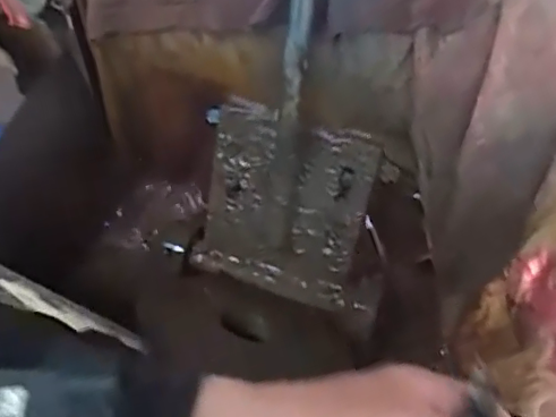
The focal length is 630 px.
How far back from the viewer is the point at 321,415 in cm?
26.9

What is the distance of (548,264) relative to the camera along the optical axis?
0.472m

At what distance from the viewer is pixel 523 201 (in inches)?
19.69

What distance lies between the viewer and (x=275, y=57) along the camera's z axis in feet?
1.705

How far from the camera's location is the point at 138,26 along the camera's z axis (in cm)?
53.0

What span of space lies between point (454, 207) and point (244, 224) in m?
0.203

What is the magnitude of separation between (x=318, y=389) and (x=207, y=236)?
0.372m

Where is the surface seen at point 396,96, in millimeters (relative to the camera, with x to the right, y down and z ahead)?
(94, -88, 494)

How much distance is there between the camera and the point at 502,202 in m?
0.509

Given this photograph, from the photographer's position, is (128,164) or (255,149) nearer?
(255,149)

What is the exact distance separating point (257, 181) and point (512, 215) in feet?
0.747

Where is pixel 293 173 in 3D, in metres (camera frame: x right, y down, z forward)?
(0.014, -0.032, 0.572)

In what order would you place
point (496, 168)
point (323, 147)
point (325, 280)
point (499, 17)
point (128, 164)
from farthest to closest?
point (128, 164), point (325, 280), point (323, 147), point (496, 168), point (499, 17)

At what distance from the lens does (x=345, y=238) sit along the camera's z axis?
0.591 m

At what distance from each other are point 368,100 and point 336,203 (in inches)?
4.38

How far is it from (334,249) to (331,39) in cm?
20.7

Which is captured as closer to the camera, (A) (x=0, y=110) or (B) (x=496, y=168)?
(B) (x=496, y=168)

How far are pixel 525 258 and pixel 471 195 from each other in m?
0.072

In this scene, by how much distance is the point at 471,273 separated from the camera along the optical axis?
550 mm

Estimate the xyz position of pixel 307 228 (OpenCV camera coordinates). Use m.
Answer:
(0.028, 0.019, 0.597)

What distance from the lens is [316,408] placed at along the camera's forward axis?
27.2cm

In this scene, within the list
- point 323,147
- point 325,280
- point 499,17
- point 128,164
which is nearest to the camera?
point 499,17
